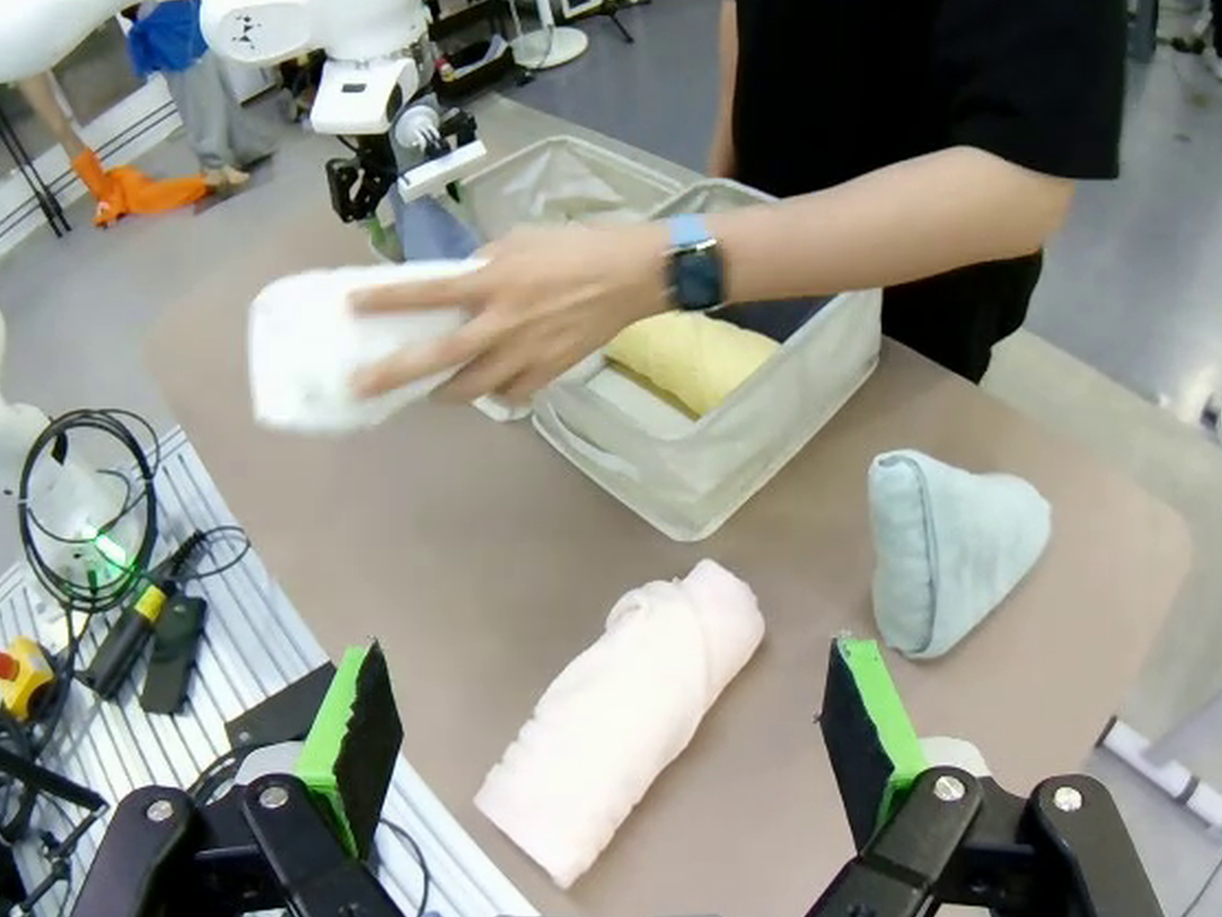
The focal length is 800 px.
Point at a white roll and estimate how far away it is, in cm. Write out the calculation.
Location: (629, 702)
Endpoints: (568, 667), (678, 755)
Apparent span = √((678 − 568)² + (755 − 667)²) = 141 px
Real span ≈ 9.6 cm
Depth = focal length × real span ÷ apparent span = 800 × 9.6 ÷ 141 = 54.5 cm
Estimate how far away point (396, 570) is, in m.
0.687
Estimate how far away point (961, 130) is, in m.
0.498
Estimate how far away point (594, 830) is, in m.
0.465
